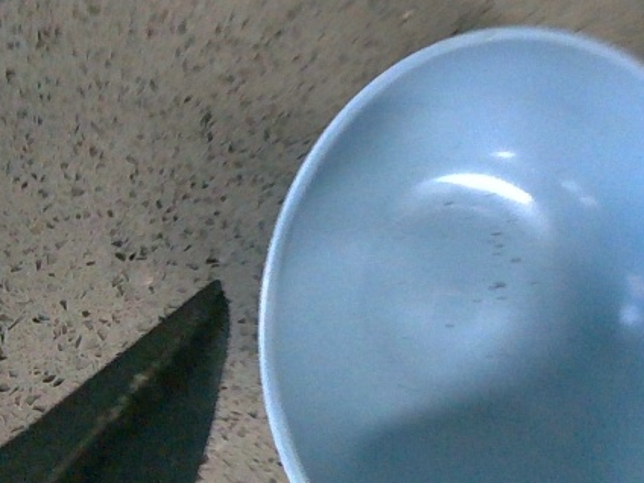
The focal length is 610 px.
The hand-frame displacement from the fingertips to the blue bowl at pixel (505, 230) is 23 mm right, 39 mm down and 77 mm forward.
